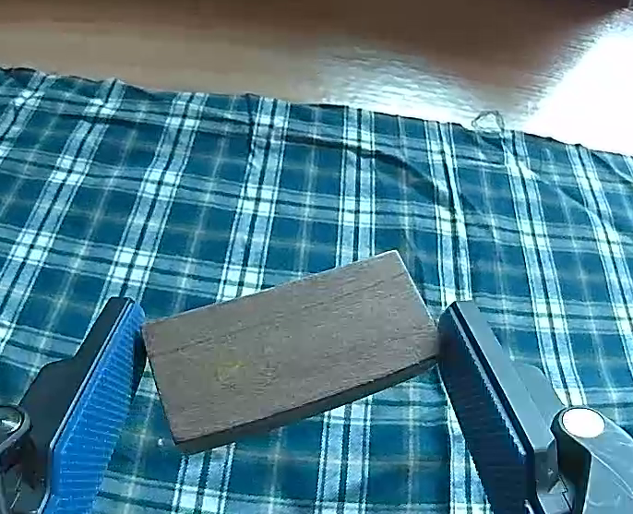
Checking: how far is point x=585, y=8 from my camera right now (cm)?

38.9 cm or so.

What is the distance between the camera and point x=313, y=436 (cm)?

16.1 cm from the camera.

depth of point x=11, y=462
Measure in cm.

The camera is 7.0 cm from point x=11, y=462.

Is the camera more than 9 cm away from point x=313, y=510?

yes

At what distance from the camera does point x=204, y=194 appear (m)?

Its depth is about 0.212 m.

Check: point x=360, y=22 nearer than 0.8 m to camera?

yes

